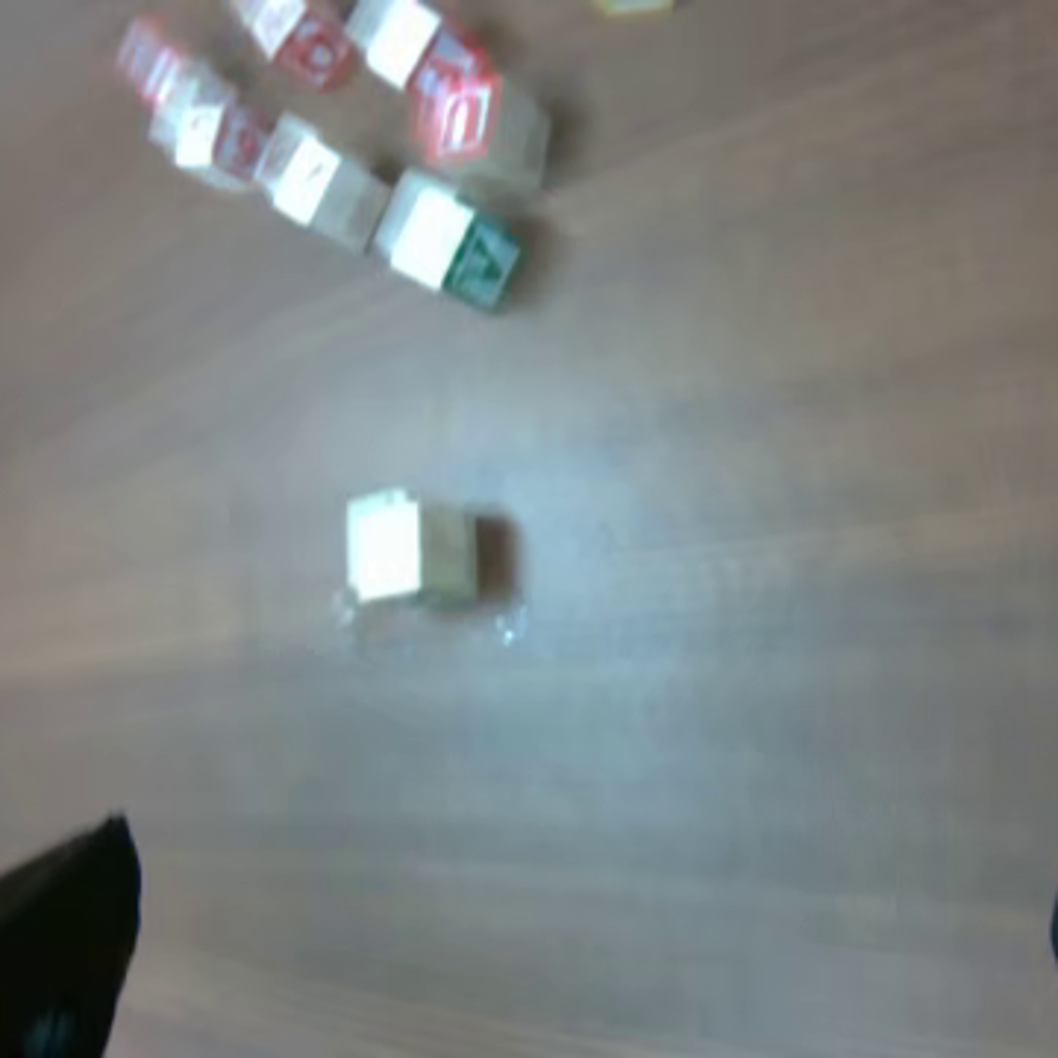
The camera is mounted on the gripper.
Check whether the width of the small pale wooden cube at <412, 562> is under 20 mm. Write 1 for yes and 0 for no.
0
